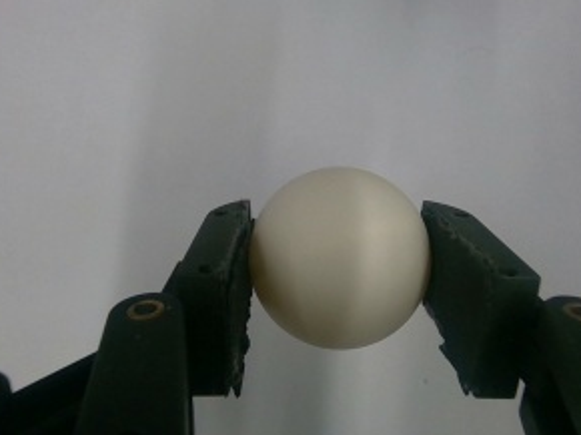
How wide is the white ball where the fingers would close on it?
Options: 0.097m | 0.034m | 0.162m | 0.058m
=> 0.034m
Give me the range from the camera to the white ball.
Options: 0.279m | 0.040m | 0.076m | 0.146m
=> 0.076m
